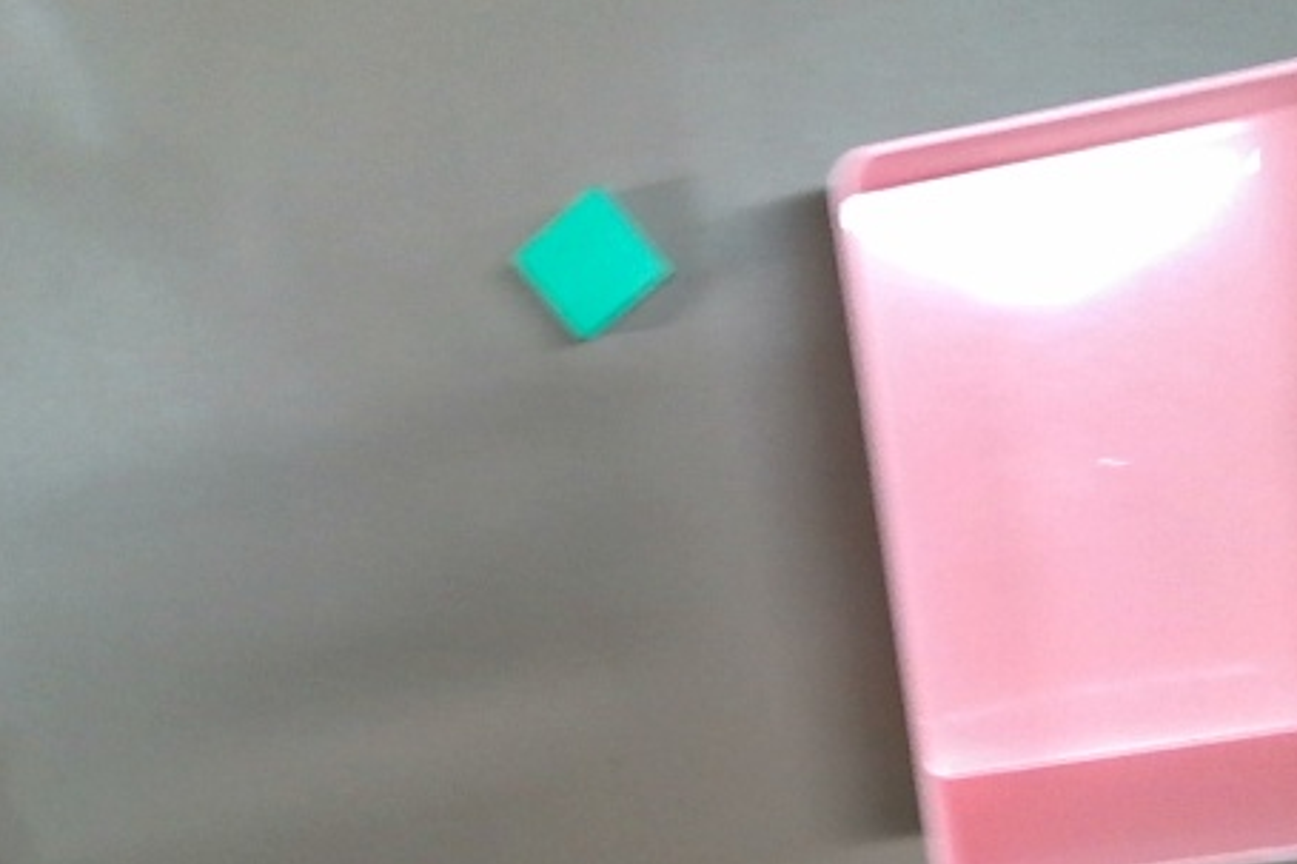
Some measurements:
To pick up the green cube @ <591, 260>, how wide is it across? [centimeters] 5.2
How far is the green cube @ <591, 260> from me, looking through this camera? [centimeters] 48.1
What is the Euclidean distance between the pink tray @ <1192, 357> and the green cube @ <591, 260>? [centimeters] 28.3
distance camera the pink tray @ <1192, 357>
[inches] 20.1
